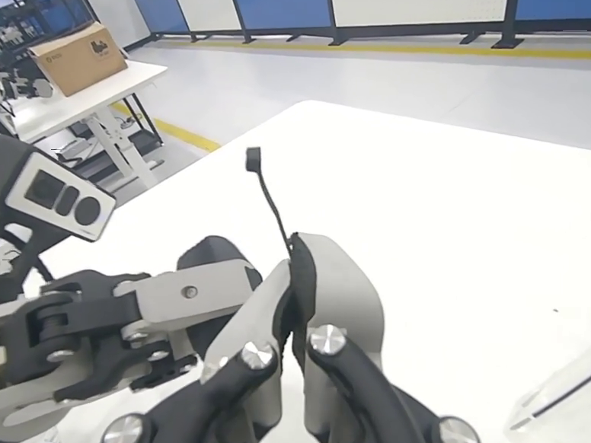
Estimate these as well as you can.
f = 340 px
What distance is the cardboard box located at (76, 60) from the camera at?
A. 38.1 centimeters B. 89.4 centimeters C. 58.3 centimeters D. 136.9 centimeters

D.

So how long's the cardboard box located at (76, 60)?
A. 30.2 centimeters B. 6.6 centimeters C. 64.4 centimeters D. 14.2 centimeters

A.

